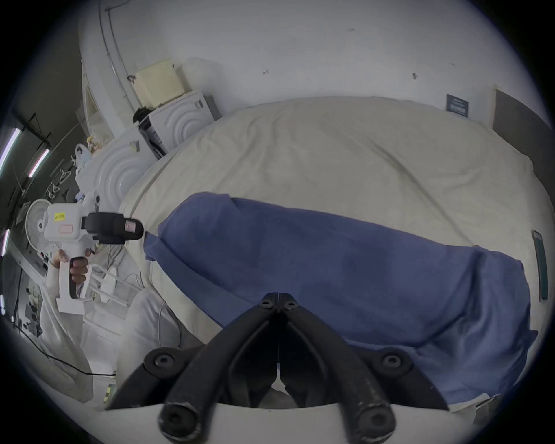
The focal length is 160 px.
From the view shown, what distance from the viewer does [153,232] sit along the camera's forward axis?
0.313 metres

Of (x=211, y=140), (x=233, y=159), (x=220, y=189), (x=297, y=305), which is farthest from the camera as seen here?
(x=211, y=140)

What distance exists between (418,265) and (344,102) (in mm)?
763

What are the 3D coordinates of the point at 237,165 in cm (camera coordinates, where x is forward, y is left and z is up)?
(37.6, 9.8, 13.8)

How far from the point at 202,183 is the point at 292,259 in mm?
315

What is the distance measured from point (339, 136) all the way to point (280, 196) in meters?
0.234

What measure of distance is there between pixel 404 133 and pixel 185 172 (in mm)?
659

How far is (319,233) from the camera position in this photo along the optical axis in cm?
18.5

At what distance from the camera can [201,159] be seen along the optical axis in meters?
0.502

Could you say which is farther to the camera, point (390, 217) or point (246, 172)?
point (246, 172)

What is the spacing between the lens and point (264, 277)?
0.572 ft

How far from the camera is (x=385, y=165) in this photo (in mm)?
241

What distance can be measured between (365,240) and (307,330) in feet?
0.433

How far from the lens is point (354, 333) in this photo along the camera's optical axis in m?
0.112

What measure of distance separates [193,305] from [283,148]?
1.197 ft

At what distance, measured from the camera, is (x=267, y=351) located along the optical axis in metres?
0.070

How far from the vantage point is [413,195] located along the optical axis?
19.0cm

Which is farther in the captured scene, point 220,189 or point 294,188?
point 220,189

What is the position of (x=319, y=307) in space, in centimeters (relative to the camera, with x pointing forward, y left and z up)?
(13.7, -4.0, -8.0)

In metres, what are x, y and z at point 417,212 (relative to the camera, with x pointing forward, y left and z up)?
(0.172, -0.193, 0.013)

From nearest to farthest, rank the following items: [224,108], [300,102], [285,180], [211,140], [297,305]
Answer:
1. [297,305]
2. [285,180]
3. [211,140]
4. [300,102]
5. [224,108]

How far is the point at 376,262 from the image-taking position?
145 millimetres
